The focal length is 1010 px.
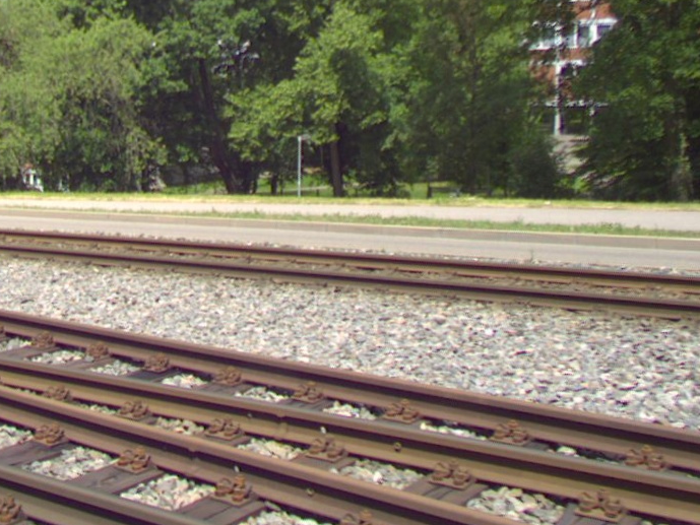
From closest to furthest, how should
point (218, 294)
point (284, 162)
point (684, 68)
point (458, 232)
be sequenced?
1. point (218, 294)
2. point (458, 232)
3. point (684, 68)
4. point (284, 162)

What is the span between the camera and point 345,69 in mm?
43606

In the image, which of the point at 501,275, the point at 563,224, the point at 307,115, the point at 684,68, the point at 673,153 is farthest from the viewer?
the point at 307,115

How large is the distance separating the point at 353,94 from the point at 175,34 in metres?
8.05

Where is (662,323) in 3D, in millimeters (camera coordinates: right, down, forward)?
(2360, 423, 8982)

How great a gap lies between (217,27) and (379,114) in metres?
7.90

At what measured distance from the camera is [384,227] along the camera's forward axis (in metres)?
17.3

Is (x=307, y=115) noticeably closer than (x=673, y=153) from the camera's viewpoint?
No

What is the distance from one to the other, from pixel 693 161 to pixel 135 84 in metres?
21.8

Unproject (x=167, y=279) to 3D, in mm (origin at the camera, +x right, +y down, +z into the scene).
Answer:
(-1957, 209, 10986)

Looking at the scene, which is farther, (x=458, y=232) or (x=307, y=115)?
(x=307, y=115)

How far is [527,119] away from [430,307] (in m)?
36.1

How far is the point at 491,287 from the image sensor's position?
31.6 feet

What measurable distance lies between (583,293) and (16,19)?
38744 mm

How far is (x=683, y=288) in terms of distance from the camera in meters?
10.4

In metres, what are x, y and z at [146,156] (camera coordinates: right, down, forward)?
(-9.32, -4.68, 46.79)

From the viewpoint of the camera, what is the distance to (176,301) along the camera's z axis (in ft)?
31.1

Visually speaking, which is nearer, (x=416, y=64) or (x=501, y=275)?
(x=501, y=275)

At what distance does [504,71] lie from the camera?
43.8m

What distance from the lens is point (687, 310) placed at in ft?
29.1

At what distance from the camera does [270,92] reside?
46637 millimetres

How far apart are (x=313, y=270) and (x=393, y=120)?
33.3m

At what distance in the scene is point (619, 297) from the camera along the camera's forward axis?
10286mm
